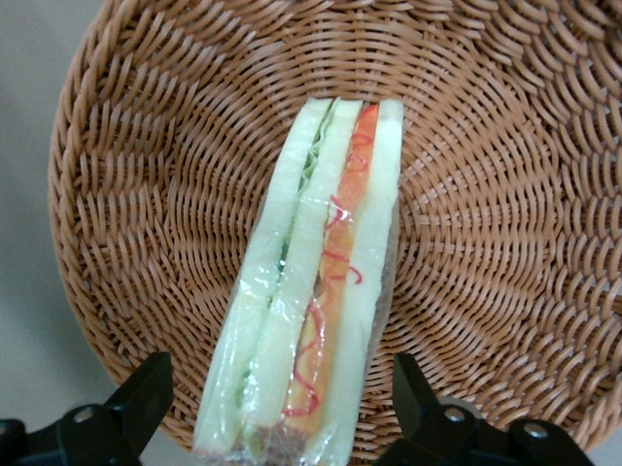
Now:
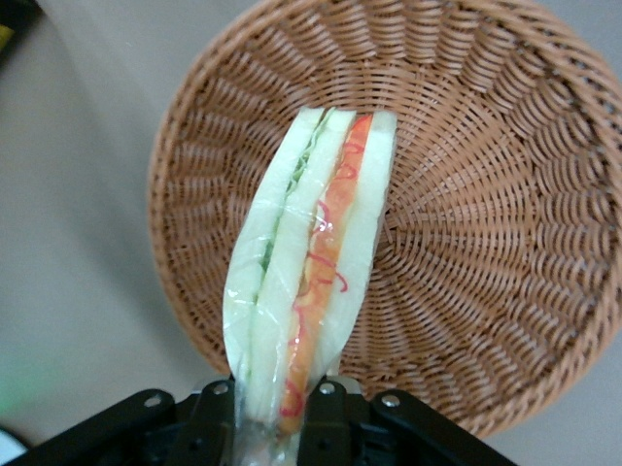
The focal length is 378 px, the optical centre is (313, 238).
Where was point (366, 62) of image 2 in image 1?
[360, 13]
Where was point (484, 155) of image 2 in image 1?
[503, 145]
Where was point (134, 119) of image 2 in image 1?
[42, 71]
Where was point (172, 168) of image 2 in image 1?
[86, 135]
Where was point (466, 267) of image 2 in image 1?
[471, 285]
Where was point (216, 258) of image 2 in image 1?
[149, 262]
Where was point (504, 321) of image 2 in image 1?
[510, 352]
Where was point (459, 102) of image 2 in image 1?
[475, 74]
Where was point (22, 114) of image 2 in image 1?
out of view
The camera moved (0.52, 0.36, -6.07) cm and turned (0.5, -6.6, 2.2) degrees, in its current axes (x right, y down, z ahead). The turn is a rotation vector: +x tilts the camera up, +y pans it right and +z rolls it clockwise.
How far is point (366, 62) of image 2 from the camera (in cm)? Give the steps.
Match in image 1: (360, 13)
Lens distortion: small
With the camera's turn undone = (360, 13) rotated by (-0.5, 6.6, -2.2) degrees = (396, 11)
Disparity in y = 11 - 62 = -51 px
Pixels from centre = 11 - 238 = -227 px
Depth = (focal length * move down - pixels from centre * move ahead) / disparity = (378 * 0.36 - (-227) * (-6.07)) / (-51) = (136.08 - 1377.89) / (-51) = -1241.81 / (-51) = 24.3 cm
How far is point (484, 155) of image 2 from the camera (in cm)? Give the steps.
Match in image 1: (503, 145)
Lens distortion: small
With the camera's turn undone = (503, 145) rotated by (-0.5, 6.6, -2.2) degrees = (557, 134)
Disparity in x = 557 - 484 = 73 px
Pixels from centre = 557 - 313 = 244 px
Depth = (focal length * move right - pixels from centre * move ahead) / disparity = (378 * 0.52 - 244 * (-6.07)) / 73 = (196.56 - (-1481.08)) / 73 = 1677.64 / 73 = 23.0 cm
